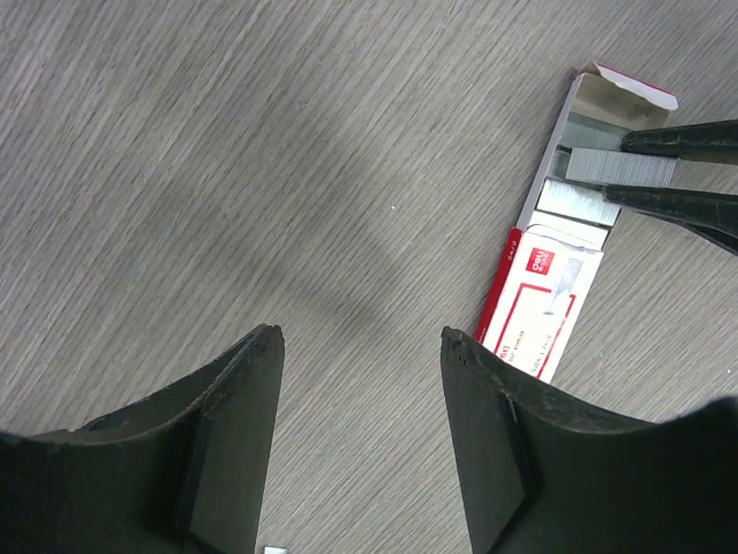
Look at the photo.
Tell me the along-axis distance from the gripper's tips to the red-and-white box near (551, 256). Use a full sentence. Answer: The approach-axis offset between the TCP and the red-and-white box is 4.2 cm.
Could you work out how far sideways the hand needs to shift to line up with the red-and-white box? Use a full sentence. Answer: The off-center distance of the red-and-white box from the gripper centerline is 7.7 cm right.
